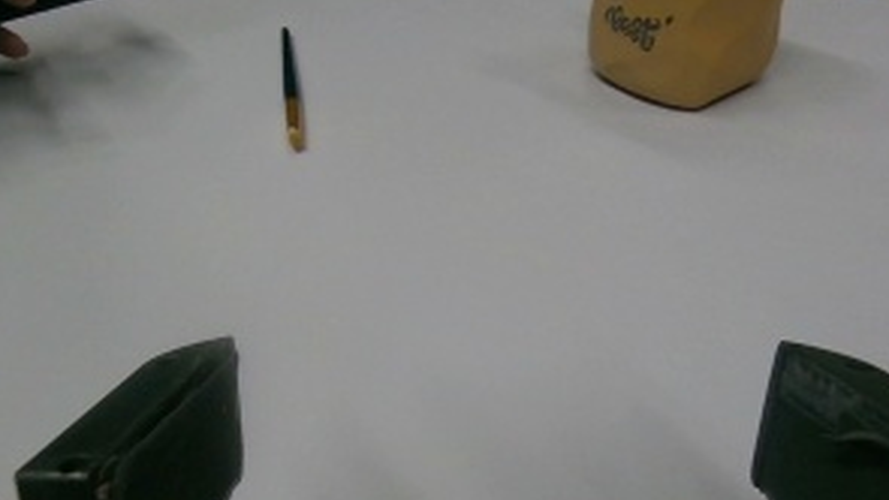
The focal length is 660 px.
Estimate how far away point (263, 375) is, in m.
0.210
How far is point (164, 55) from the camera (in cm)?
41.3
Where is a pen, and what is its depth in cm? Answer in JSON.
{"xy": [290, 52], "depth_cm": 38.0}
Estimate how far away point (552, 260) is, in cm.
23.4
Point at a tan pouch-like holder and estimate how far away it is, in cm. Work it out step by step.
Location: (685, 37)
Opposite edges: (592, 46), (775, 46)
Apparent span = 775 - 592 = 183 px
Real span: about 8.0 cm
Depth = focal length * real span / apparent span = 660 * 8.0 / 183 = 28.9 cm
